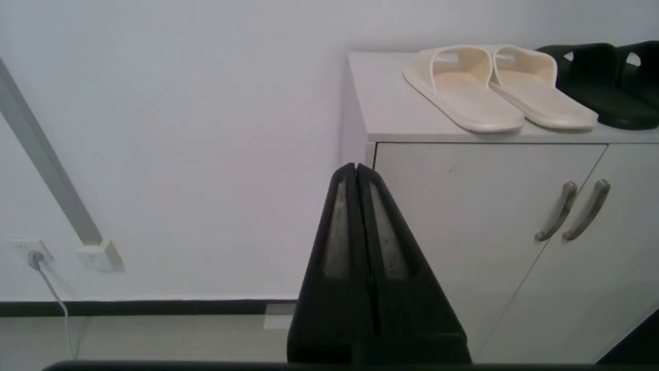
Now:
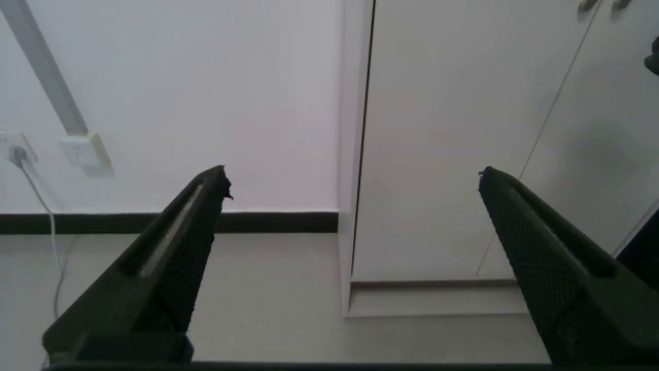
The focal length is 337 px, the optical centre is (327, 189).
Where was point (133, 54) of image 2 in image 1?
[145, 185]
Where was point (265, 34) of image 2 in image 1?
[267, 172]
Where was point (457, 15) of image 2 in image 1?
[436, 247]
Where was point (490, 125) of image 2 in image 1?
[463, 302]
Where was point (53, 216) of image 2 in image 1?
[63, 304]
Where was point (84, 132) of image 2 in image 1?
[99, 241]
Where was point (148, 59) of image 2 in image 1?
[160, 189]
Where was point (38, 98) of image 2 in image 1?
[56, 217]
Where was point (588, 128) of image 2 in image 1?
[547, 303]
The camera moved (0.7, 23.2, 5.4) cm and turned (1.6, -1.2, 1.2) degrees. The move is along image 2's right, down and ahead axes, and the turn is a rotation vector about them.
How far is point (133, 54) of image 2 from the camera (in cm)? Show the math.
Same point in image 1: (145, 185)
Lens distortion: small
Corrected for the turn = (145, 185) rotated by (-1.6, 1.2, -1.2) degrees = (154, 198)
Shift in y = 198 - 54 = 144 px
Pixels from centre = 198 - 189 = 9 px
Depth = (focal length × move down - pixels from centre × move ahead) / shift = (337 × 23.2 - 9 × 5.4) / 144 = (7818.4 - 48.6) / 144 = 7769.8 / 144 = 54.0 cm
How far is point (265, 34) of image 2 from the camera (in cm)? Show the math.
Same point in image 1: (267, 172)
Lens distortion: small
Corrected for the turn = (267, 172) rotated by (-1.6, 1.2, -1.2) degrees = (274, 183)
Shift in y = 183 - 34 = 149 px
Pixels from centre = 183 - 189 = -6 px
Depth = (focal length × move down - pixels from centre × move ahead) / shift = (337 × 23.2 - (-6) × 5.4) / 149 = (7818.4 - (-32.4)) / 149 = 7850.8 / 149 = 52.7 cm
